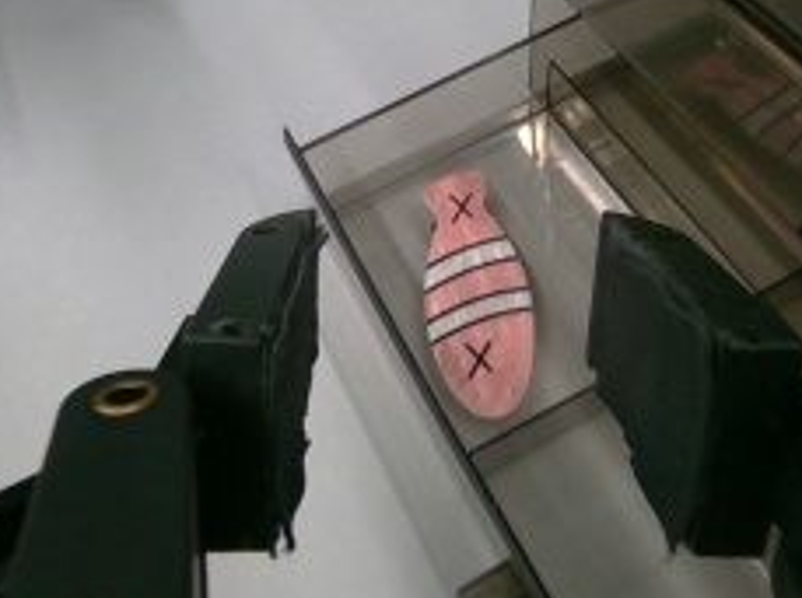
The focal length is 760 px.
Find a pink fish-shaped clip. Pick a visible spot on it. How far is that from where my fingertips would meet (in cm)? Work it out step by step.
Where the fingertips would meet: at (440, 257), depth: about 11.2 cm
Pink fish-shaped clip: at (478, 292), depth: about 16.8 cm
Ahead = object depth - fingertip depth = 16.8 - 11.2 = 5.6 cm
Right of the fingertips: about 1.3 cm
Down from the fingertips: about 1.1 cm
Distance = sqrt(ahead^2 + right^2 + down^2) = sqrt(5.6^2 + 1.3^2 + 1.1^2) = 5.9 cm
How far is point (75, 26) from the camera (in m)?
0.251
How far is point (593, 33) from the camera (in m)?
0.178
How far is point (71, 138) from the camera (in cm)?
22.3
